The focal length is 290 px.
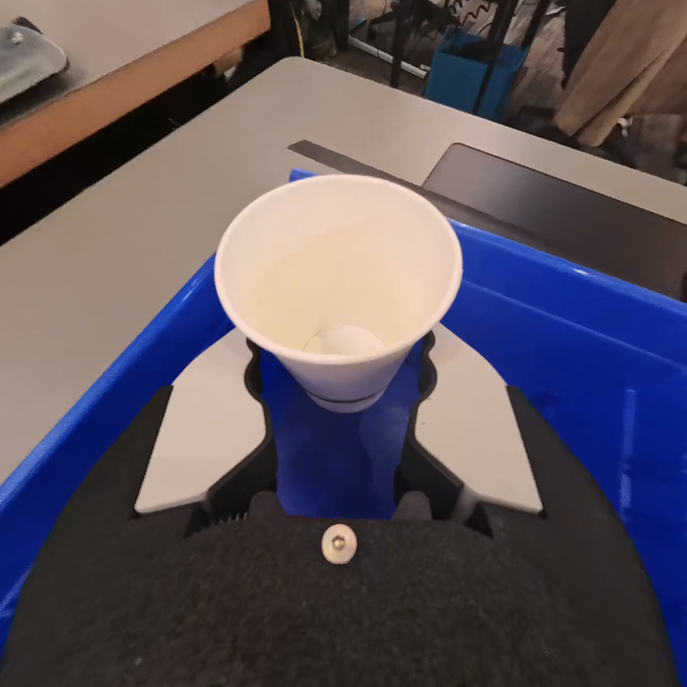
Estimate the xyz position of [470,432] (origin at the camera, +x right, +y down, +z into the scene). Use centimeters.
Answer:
(3.2, 2.3, 7.3)

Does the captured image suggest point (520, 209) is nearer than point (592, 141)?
Yes

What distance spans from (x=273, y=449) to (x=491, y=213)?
1.001ft

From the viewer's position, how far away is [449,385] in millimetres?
88

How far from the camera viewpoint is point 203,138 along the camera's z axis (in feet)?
1.037

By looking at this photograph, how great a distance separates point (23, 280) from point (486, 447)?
1.113 feet

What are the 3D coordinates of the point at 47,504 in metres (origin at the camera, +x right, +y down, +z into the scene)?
(-0.093, 0.051, 0.091)

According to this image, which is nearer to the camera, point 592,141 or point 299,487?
point 299,487

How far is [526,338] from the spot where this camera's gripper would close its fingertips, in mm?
101

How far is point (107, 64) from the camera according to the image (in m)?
0.282

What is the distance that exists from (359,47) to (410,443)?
2.751m

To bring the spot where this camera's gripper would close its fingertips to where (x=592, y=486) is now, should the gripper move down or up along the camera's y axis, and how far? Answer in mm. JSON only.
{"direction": "down", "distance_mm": 40}

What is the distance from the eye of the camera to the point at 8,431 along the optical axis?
181 mm

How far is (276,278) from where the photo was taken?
127 millimetres

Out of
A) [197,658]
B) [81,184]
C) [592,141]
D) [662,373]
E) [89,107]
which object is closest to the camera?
[197,658]

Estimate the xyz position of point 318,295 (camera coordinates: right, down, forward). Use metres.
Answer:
(-0.013, -0.025, 0.148)

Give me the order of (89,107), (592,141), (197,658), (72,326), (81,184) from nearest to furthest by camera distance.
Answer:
(197,658) → (72,326) → (89,107) → (81,184) → (592,141)

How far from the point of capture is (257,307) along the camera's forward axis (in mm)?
115

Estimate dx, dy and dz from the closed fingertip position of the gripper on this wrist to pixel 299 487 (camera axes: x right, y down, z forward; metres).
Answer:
(-0.025, 0.095, 0.028)

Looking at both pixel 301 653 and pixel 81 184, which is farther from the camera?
pixel 81 184

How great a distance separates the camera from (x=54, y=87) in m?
0.262

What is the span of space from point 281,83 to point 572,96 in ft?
4.160

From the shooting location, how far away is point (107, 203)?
269 mm

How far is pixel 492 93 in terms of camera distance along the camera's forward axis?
1.434m

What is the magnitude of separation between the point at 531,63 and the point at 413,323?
286.4 cm

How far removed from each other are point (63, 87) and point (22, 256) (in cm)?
16.2

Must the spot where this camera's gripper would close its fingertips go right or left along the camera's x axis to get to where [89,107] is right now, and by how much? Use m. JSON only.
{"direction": "left", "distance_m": 0.240}
